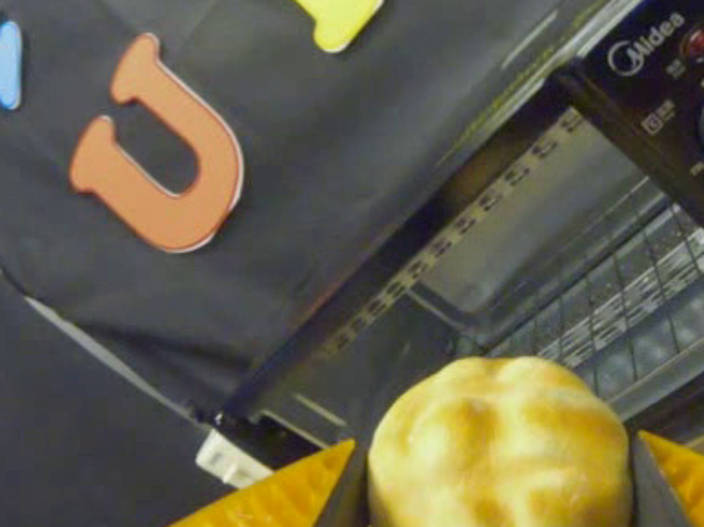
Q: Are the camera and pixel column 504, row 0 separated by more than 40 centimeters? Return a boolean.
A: True
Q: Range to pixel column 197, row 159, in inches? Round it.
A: 32 inches
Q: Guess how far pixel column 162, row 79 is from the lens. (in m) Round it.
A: 0.78 meters
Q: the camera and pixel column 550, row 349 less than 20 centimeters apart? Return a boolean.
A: False
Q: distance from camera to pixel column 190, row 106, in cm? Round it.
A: 79 centimeters
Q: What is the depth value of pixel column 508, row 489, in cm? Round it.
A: 12 centimeters
